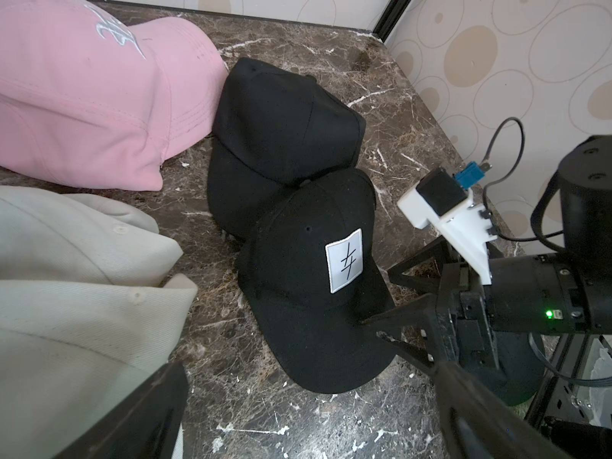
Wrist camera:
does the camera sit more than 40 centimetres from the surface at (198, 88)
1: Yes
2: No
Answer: 2
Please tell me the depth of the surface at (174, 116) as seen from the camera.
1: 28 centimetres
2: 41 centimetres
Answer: 1
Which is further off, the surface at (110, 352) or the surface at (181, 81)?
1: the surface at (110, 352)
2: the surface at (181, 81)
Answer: 2
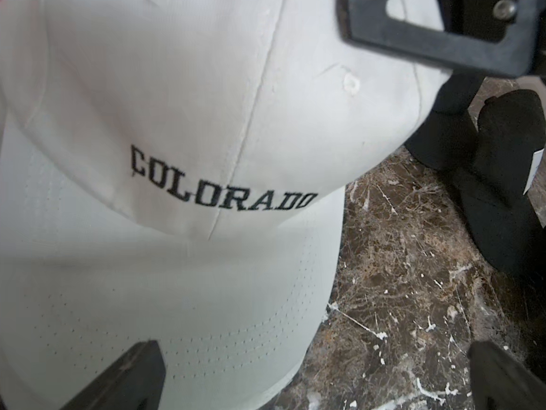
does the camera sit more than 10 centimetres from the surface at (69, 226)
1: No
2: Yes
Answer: 2
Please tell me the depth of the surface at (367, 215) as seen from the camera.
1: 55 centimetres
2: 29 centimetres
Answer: 2
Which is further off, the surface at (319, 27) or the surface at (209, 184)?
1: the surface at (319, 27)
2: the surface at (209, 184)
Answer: 2
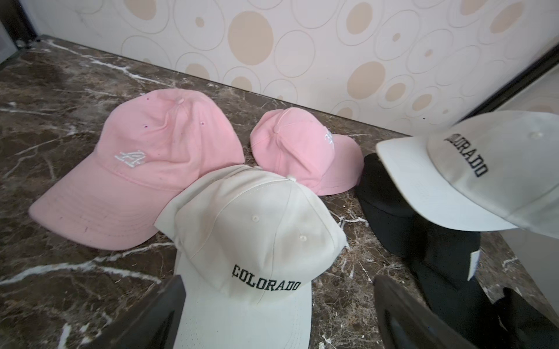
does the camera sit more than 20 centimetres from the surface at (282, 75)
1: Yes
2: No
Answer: 1
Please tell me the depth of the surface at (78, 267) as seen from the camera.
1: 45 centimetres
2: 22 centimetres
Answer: 2
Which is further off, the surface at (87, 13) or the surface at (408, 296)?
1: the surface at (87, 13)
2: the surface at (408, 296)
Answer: 1
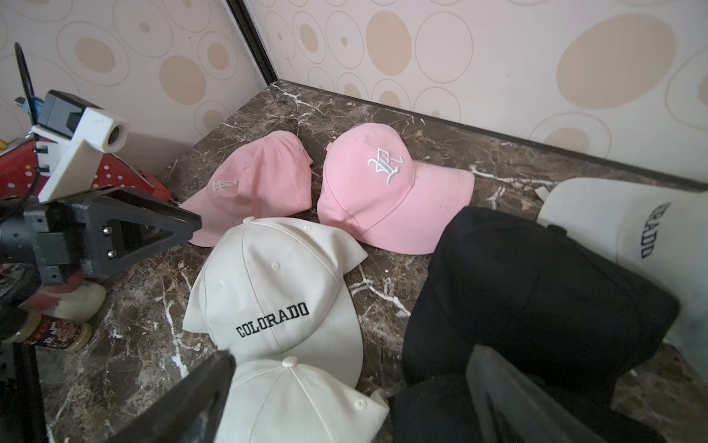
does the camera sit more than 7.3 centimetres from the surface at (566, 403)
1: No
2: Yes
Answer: 2
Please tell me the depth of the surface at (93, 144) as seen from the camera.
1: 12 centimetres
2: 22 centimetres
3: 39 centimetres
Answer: 2
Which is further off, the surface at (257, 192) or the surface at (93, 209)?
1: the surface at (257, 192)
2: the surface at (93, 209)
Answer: 1
